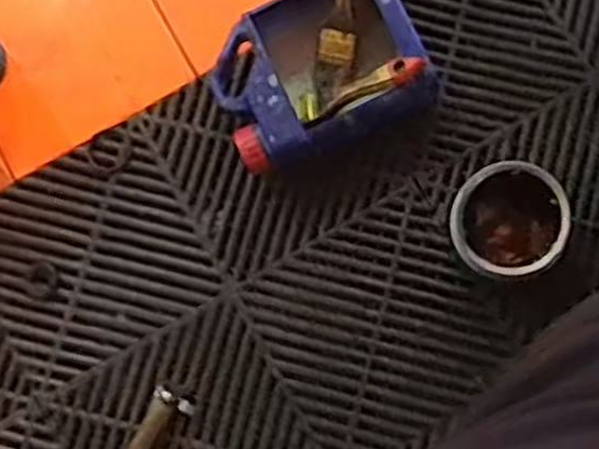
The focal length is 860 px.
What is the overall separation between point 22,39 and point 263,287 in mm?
361

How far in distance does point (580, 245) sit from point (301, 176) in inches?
10.70

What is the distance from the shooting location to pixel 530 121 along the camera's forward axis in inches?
31.54

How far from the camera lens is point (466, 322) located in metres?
0.789

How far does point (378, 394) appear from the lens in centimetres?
79.2

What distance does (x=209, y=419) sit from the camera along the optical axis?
80.8 cm

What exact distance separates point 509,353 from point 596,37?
1.054ft

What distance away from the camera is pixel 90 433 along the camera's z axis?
827 millimetres

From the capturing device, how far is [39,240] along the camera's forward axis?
868 mm

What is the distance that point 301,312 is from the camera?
0.819m

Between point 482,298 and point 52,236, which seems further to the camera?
point 52,236

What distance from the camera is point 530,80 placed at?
816 mm

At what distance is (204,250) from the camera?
2.759ft

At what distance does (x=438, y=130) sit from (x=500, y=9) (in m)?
0.141

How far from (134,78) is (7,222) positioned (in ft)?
0.610

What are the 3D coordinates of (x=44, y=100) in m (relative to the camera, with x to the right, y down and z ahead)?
(-0.249, -0.123, 0.898)

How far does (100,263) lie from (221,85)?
207 mm

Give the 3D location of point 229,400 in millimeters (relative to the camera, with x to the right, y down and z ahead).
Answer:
(-63, 163, 808)

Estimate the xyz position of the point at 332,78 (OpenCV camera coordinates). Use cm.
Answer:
(3.2, -13.9, 81.6)
